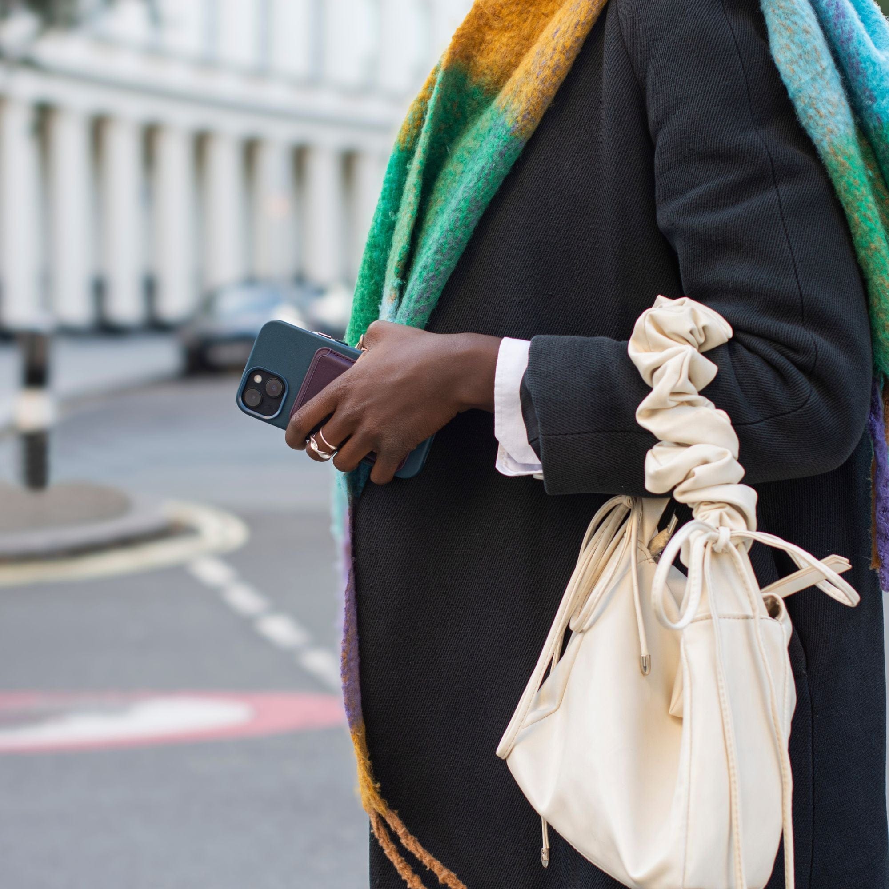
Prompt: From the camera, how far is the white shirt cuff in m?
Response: 1.24

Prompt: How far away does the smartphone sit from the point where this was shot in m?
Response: 1.33

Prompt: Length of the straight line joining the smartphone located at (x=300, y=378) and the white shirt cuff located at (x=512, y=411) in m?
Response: 0.18

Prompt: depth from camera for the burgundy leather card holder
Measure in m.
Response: 1.32

